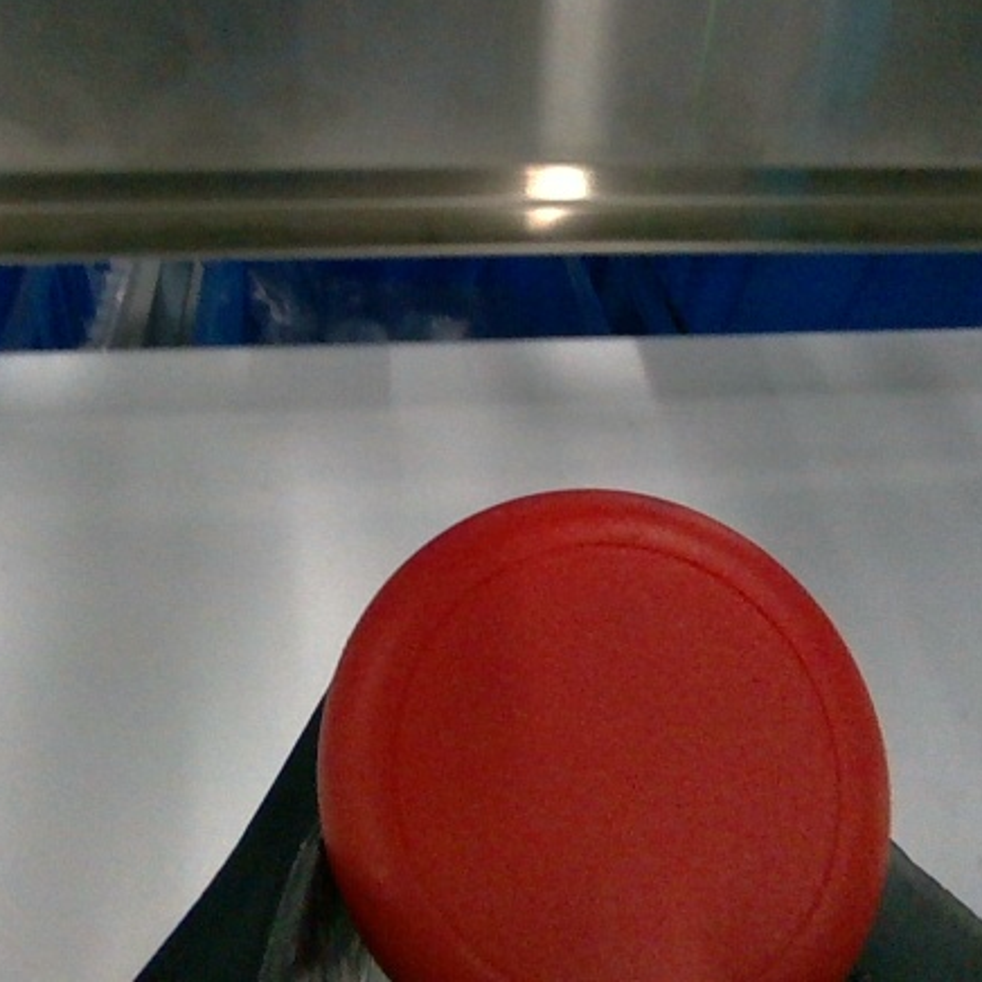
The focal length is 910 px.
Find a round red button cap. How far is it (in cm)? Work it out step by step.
Location: (602, 751)
Opposite edges: (323, 736), (879, 736)
Span in pixels = 879 − 323 = 556 px
True span ≈ 3.9 cm
Distance = focal length × true span ÷ span in pixels = 910 × 3.9 ÷ 556 = 6.4 cm
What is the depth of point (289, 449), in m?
0.343
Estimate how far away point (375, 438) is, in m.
0.349
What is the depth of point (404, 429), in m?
0.353
